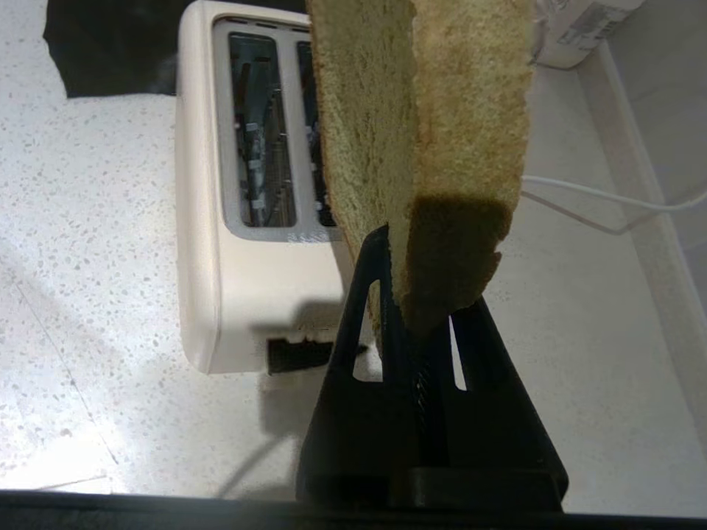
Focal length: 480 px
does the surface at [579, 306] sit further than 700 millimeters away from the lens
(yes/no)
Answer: no
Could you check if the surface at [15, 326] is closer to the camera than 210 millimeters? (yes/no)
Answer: no
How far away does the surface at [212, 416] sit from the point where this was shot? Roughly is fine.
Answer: 348 millimeters
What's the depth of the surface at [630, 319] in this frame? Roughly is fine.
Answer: 535 millimeters
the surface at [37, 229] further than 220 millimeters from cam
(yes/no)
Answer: yes
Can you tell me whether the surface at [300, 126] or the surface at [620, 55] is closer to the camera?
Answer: the surface at [300, 126]
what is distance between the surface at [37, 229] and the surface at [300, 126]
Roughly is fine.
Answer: 222 millimeters
